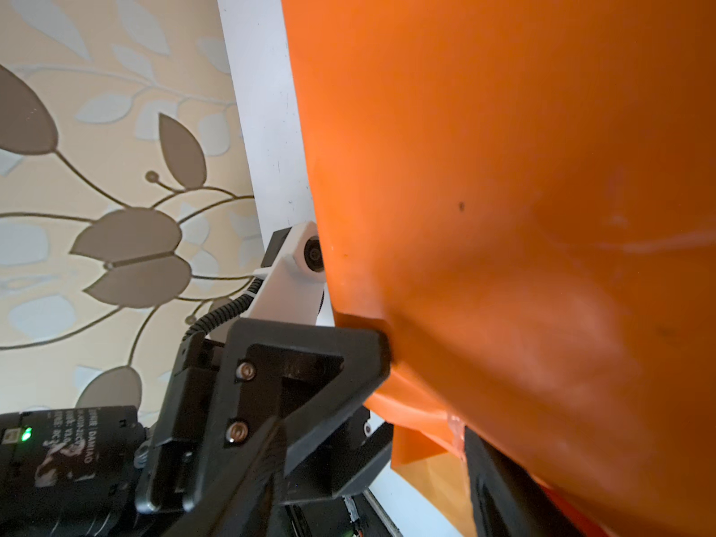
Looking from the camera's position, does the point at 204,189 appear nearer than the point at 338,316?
No

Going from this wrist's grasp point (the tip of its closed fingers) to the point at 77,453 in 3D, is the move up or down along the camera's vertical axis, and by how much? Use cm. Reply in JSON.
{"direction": "down", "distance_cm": 3.4}

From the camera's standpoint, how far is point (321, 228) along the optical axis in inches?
4.45

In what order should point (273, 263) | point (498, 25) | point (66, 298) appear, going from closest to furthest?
point (498, 25), point (273, 263), point (66, 298)

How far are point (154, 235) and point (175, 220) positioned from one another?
1.48 inches

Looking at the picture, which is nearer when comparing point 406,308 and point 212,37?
point 406,308

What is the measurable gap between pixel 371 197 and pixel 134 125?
0.546m

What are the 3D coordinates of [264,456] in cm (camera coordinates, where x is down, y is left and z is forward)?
(4.4, 2.3, 7.8)

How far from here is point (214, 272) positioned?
0.568 m

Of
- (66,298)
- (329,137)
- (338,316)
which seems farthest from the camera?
(66,298)

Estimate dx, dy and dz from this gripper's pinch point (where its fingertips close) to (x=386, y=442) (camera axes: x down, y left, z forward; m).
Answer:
(0.022, -0.008, 0.036)

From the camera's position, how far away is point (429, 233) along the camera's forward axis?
71 mm

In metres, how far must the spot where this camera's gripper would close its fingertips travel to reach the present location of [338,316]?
0.041

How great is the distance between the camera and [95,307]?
0.488 meters

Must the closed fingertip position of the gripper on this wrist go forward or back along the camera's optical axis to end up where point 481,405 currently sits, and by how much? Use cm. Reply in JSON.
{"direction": "back", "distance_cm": 2.4}

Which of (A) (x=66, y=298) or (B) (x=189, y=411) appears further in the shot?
(A) (x=66, y=298)

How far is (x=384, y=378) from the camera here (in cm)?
9.6

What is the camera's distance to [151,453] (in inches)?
4.86

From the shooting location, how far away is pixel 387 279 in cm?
9.0

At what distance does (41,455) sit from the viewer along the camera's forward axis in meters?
0.146

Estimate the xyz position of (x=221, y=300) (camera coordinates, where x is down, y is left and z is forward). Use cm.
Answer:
(5.7, 25.6, 58.6)

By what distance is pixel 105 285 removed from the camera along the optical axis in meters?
0.488

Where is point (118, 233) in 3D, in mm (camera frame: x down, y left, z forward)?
(-51, 367, 486)

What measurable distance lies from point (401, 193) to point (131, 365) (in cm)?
61.8

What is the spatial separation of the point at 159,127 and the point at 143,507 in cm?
52.6

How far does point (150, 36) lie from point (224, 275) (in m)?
0.362

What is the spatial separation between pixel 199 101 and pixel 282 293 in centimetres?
47.6
